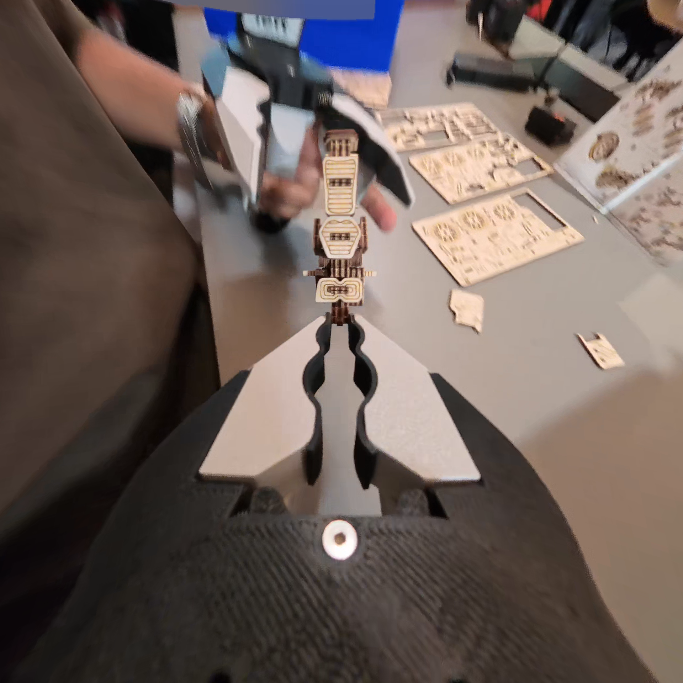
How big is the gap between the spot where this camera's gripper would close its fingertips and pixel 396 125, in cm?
38.9

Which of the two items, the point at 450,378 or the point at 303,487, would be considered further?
the point at 450,378

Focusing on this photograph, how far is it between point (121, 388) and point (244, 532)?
180 millimetres

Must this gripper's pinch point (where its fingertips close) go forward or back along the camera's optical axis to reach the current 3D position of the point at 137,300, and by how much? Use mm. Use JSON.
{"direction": "forward", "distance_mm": 58}

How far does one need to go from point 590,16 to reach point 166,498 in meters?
2.99

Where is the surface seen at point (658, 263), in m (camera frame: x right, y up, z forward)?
(0.324, 0.080, 0.293)

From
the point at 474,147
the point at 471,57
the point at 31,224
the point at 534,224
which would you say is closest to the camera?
the point at 31,224

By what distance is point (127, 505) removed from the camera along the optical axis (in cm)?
5.8

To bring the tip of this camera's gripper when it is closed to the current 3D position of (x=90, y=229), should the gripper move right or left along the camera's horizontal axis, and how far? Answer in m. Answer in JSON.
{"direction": "left", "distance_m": 0.176}

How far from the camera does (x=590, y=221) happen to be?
1.067ft

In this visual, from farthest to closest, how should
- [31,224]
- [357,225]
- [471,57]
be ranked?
1. [471,57]
2. [31,224]
3. [357,225]

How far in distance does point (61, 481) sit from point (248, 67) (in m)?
0.26

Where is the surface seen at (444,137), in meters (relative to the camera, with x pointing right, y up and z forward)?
(0.142, 0.280, 0.394)

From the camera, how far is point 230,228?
0.29 metres

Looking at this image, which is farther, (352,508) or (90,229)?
(90,229)

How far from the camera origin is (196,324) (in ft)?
0.81

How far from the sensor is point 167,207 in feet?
0.88

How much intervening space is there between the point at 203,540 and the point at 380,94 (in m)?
0.56

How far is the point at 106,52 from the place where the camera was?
24.5cm

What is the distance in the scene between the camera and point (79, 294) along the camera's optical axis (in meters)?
0.18

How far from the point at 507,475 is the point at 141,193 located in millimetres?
316

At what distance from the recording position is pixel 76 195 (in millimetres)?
198

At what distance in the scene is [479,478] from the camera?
0.06 meters

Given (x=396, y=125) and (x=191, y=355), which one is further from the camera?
(x=396, y=125)

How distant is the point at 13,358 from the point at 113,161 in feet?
0.56

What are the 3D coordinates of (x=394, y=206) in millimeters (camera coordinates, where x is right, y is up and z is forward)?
(59, 151, 319)

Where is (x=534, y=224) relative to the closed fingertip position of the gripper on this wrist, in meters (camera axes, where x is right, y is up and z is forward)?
(0.212, 0.114, 0.162)
